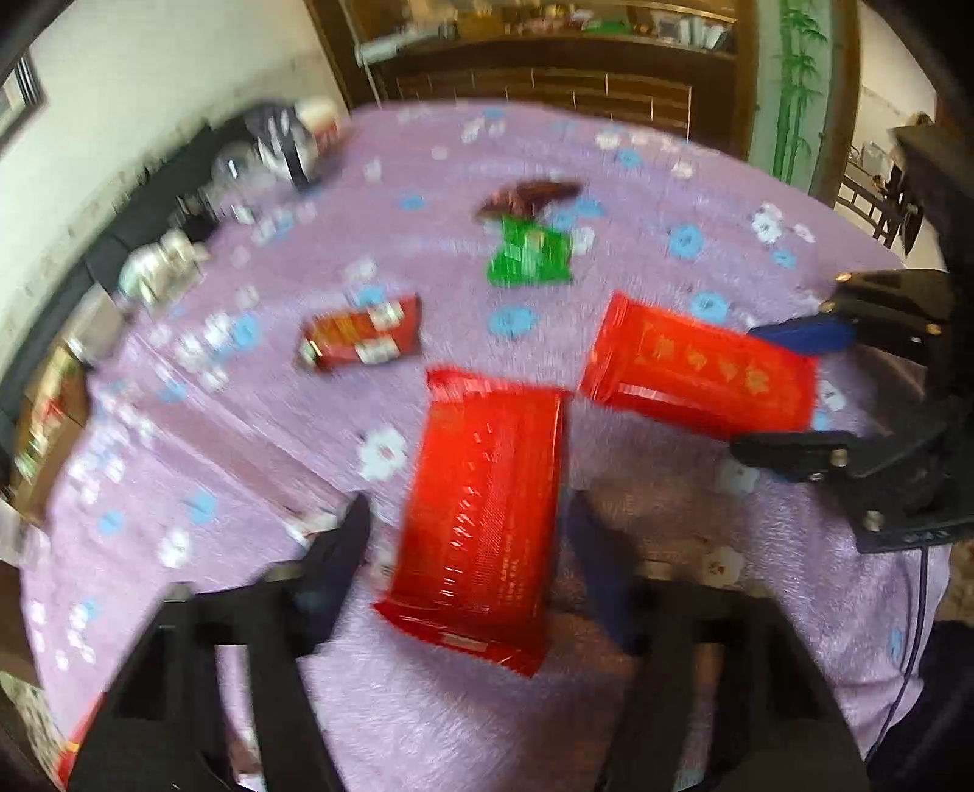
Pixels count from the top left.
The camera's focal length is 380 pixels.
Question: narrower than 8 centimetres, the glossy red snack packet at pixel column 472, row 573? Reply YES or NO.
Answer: YES.

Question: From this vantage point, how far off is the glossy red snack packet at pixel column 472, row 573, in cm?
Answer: 11.8

